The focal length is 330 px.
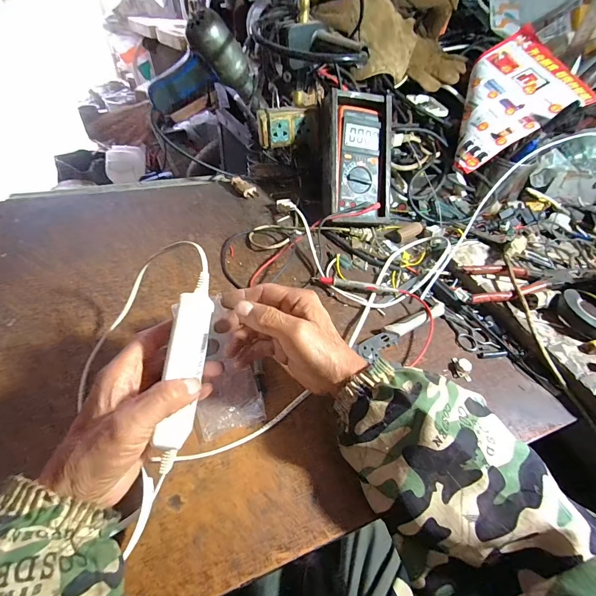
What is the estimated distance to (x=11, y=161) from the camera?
7.164 ft

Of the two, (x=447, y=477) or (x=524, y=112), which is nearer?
(x=447, y=477)

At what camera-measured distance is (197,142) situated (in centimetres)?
178.4

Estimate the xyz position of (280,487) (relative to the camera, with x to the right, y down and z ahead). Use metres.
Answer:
(-0.015, 0.174, 0.306)

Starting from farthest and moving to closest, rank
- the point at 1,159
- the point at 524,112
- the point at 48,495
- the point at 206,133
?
the point at 1,159 → the point at 206,133 → the point at 524,112 → the point at 48,495

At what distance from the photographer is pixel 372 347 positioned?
414mm

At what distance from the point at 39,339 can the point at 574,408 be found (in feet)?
2.049

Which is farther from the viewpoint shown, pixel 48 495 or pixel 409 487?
pixel 409 487

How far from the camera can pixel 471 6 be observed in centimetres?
84.5

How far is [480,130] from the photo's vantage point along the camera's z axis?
0.609 m

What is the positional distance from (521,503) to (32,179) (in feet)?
8.777

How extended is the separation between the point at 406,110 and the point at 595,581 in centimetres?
71.8

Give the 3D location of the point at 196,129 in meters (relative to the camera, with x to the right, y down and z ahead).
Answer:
(-0.512, -0.857, 1.743)

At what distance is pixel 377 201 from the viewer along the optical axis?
568 mm

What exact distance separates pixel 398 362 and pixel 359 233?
245 mm

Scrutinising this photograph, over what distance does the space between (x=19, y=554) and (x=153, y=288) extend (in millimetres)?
308

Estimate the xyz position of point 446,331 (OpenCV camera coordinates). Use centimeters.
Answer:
(20.5, 4.6, 44.9)

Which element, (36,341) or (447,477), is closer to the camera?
(447,477)

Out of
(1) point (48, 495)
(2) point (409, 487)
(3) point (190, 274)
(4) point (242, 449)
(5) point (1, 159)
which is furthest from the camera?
(5) point (1, 159)

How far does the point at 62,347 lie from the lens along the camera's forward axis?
38.4 cm

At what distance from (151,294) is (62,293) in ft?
0.342

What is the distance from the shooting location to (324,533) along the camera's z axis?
285 mm

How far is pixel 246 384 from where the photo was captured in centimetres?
37.1
